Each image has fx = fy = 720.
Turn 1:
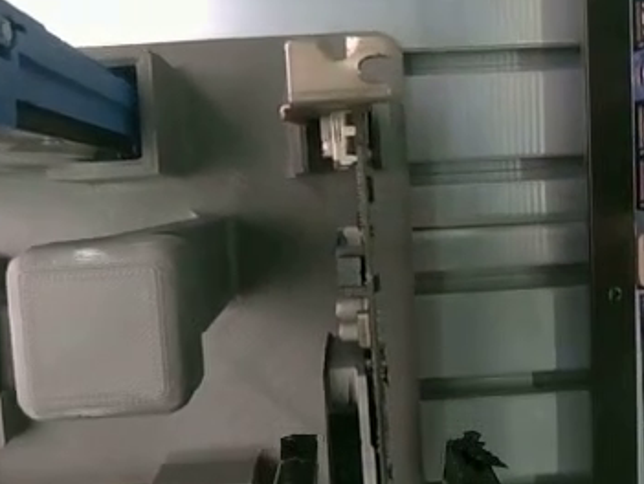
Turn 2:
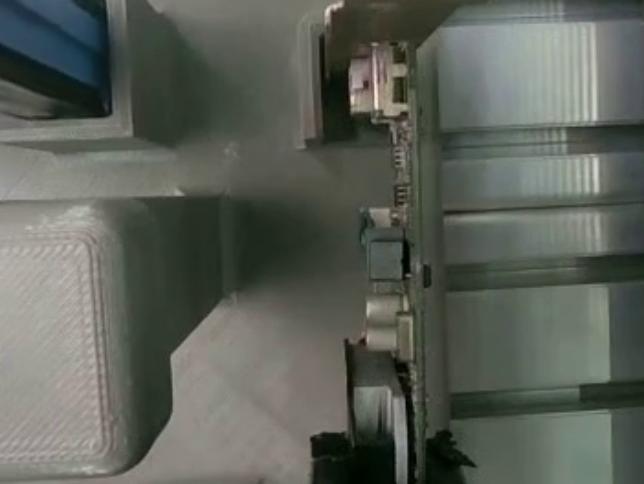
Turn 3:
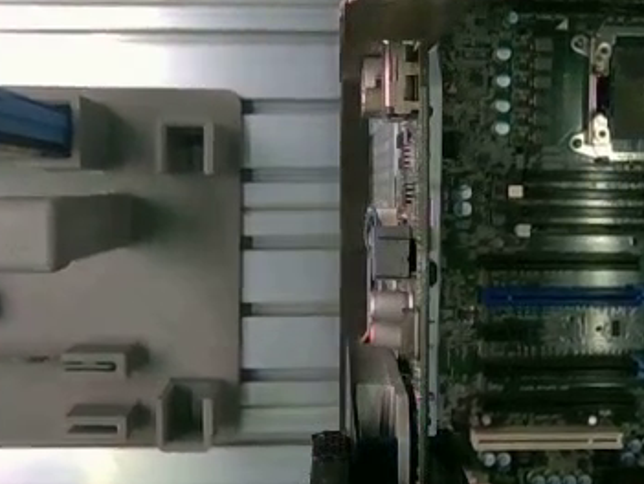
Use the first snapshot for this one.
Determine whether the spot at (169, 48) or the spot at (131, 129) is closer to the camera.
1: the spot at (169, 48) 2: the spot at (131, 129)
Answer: 2
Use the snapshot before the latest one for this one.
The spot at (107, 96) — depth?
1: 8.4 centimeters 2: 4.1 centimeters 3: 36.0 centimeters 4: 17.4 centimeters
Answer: 4
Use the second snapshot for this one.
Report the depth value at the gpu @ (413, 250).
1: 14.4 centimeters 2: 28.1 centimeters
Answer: 1
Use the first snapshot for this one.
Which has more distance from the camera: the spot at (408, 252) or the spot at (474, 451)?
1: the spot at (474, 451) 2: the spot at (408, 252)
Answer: 2
